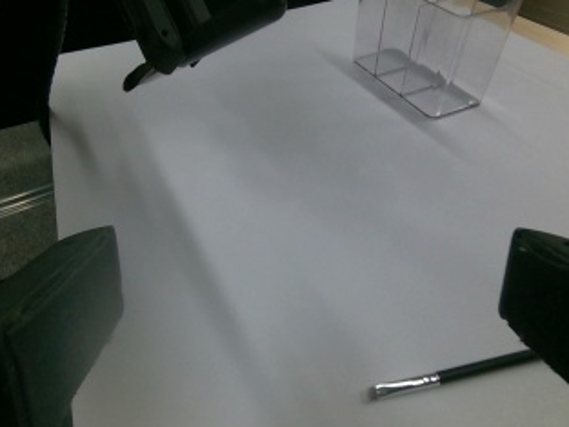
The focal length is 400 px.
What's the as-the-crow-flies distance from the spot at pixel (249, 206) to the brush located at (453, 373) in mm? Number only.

158

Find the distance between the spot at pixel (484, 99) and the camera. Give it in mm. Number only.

359

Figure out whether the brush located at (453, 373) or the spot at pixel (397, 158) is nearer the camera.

brush located at (453, 373)

